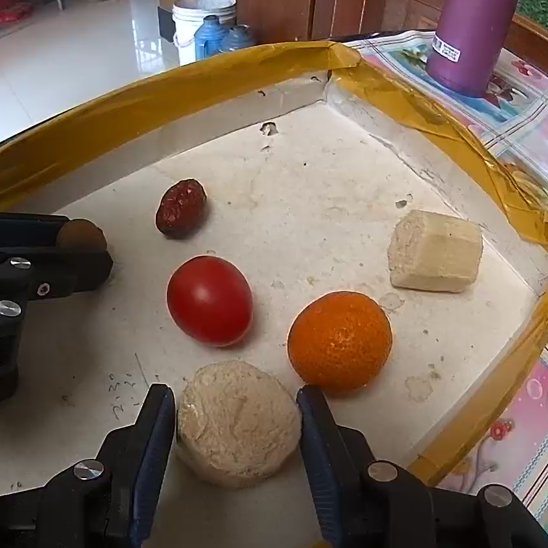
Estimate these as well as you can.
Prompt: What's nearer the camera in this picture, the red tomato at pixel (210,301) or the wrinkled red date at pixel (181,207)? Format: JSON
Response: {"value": "red tomato"}

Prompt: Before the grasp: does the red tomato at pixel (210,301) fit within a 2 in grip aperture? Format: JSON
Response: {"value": true}

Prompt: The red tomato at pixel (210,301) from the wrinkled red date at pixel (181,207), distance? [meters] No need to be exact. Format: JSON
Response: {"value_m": 0.05}

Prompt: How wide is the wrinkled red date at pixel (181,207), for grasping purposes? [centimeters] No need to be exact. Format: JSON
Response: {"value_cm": 3}

